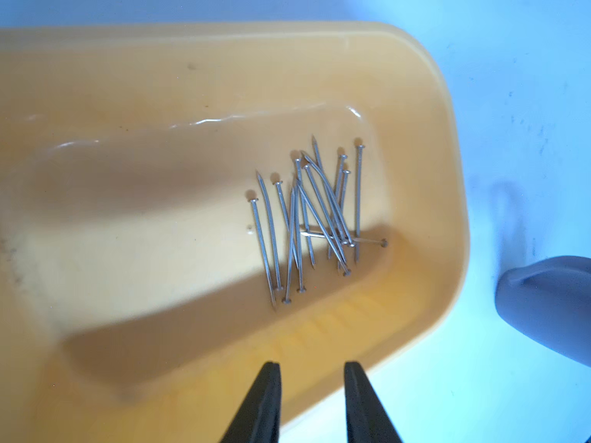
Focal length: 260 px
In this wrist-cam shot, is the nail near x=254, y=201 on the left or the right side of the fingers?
left
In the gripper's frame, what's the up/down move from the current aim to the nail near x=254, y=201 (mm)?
27 up
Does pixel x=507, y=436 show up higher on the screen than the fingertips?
no
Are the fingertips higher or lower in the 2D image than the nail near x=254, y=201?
lower
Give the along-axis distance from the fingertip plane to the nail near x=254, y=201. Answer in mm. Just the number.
92
